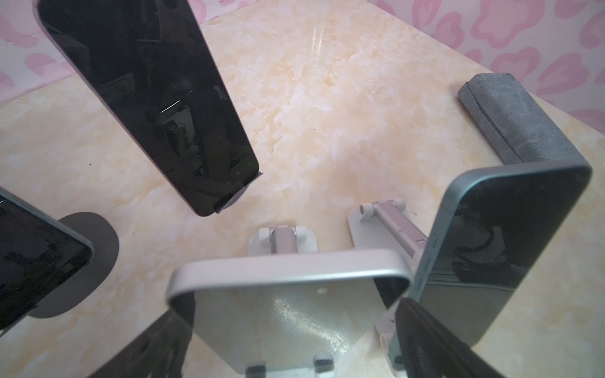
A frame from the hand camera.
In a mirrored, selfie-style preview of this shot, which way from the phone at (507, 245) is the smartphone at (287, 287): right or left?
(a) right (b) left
(a) right
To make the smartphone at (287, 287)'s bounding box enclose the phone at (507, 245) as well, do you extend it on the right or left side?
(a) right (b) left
(a) right
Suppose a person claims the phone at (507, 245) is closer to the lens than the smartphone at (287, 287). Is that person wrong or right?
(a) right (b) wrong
(b) wrong
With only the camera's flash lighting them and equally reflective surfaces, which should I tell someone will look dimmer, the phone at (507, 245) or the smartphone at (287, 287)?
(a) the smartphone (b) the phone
(b) the phone
